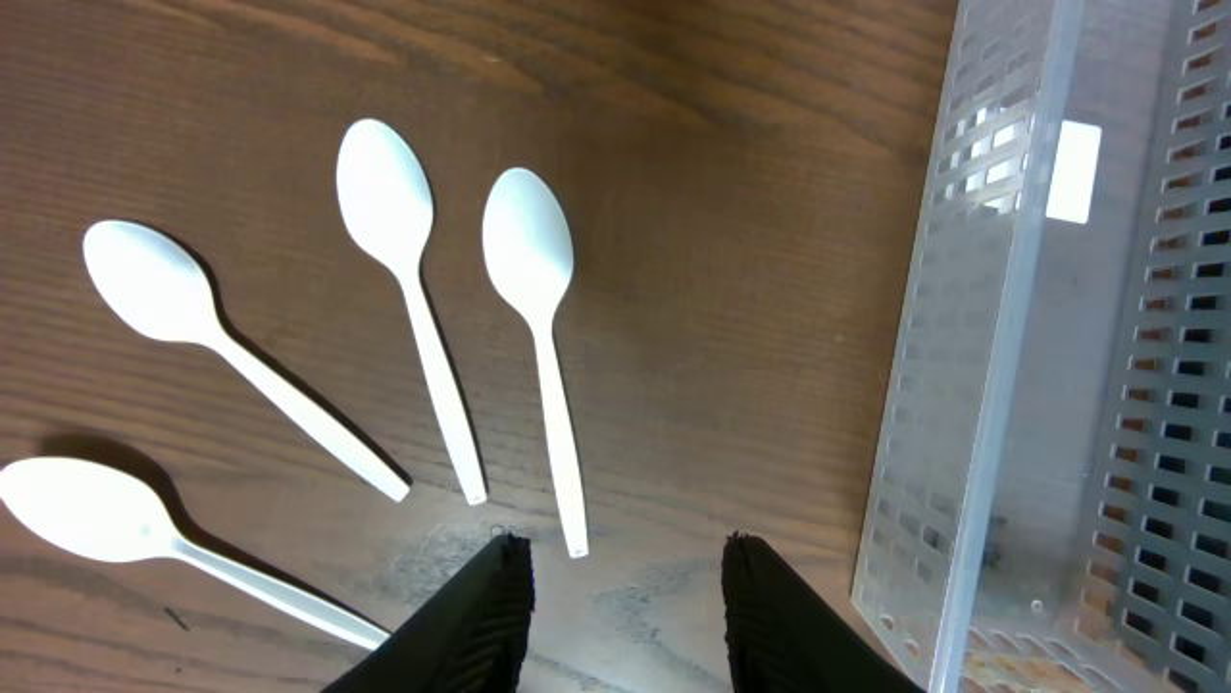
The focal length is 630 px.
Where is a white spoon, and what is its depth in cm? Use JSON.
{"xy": [527, 243], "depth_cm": 27.0}
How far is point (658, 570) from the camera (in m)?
0.28
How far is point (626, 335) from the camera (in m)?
0.28
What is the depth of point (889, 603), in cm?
24.9
